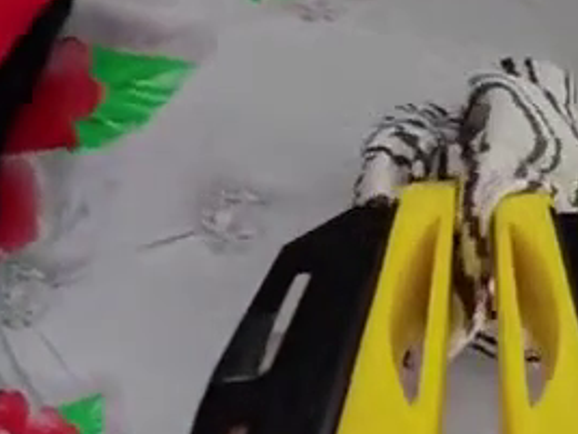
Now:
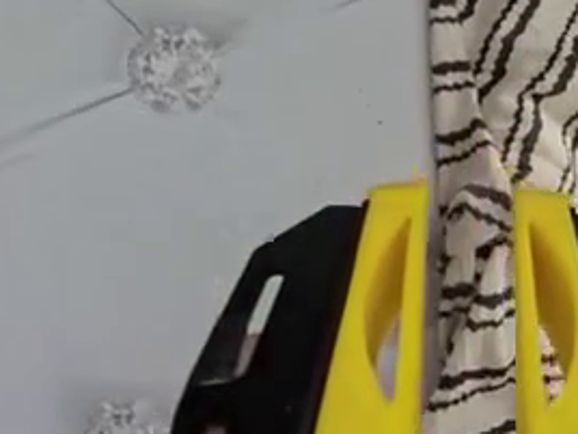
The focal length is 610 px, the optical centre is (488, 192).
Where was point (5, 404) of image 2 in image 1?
out of view
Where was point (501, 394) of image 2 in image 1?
out of view
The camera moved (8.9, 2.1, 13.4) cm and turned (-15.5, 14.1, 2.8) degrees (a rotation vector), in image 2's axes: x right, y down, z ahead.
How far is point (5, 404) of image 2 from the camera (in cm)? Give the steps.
Match in image 1: out of view, so can't triangulate
Depth by eye ≈ 17.3 cm
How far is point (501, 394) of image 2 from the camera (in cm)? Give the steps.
Match in image 1: out of view, so can't triangulate
Depth by eye ≈ 24.3 cm
